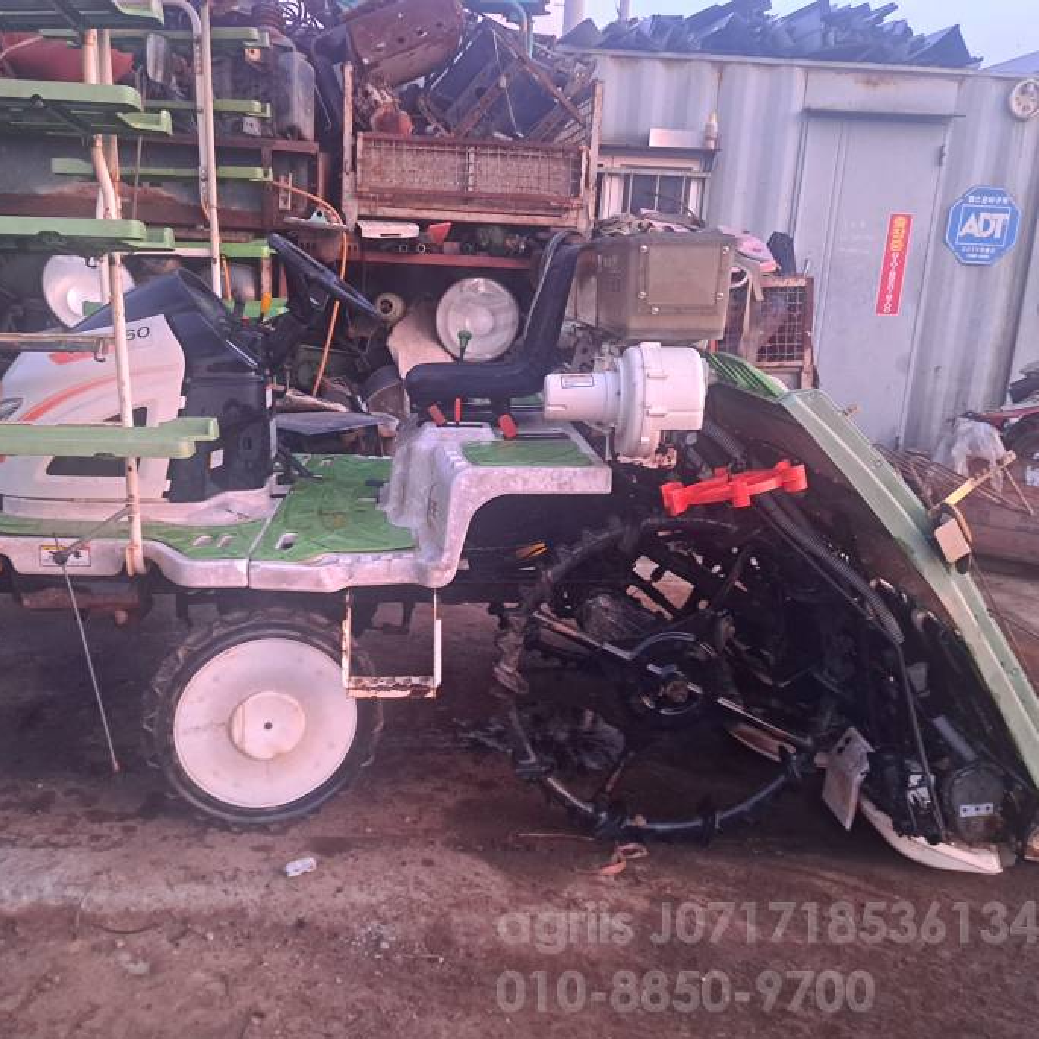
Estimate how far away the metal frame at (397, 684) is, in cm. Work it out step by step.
Endpoints: (434, 591), (434, 698)
Physical size ≈ 28.2 cm
Apparent size = 698 - 591 = 107 px
Focal length ≈ 1100 px
Distance = focal length × physical size / apparent size = 1100 × 28.2 / 107 = 289.9 cm
